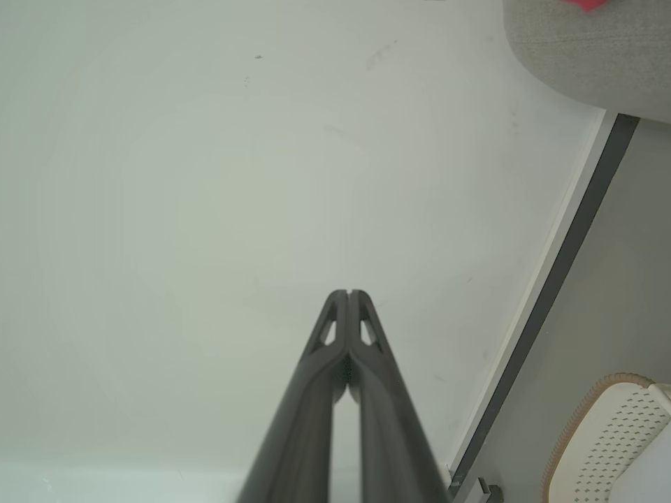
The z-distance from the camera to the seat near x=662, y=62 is nineteen centimetres.
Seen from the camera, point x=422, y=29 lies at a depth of forty-seven centimetres.
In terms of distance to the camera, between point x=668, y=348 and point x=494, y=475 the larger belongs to point x=494, y=475.
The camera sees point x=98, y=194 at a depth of fifty-seven centimetres.
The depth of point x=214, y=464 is eighty-eight centimetres.
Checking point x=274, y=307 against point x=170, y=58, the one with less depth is point x=170, y=58.
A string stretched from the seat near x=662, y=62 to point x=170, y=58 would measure fifty-four centimetres.
